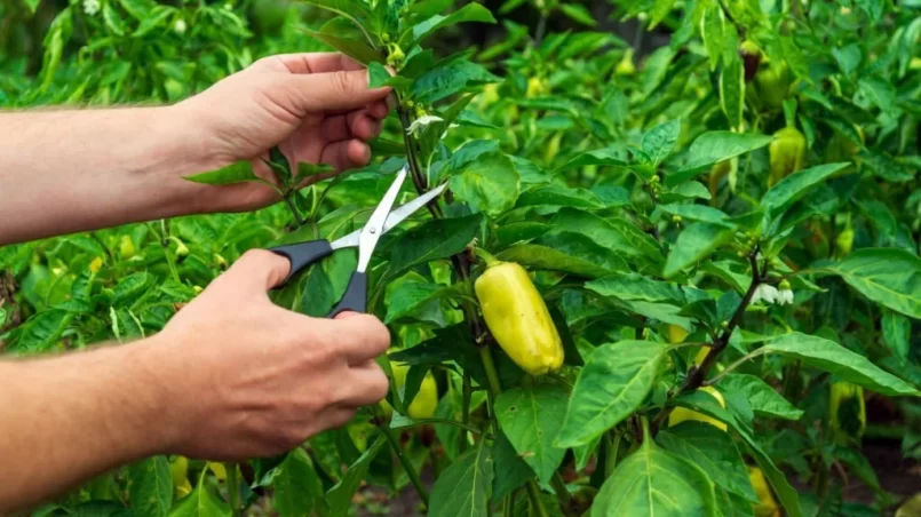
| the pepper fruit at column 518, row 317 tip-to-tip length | 3.0 inches |
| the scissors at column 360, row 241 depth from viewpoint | 43.0 inches |
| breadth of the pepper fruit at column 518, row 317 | 1.3 inches |
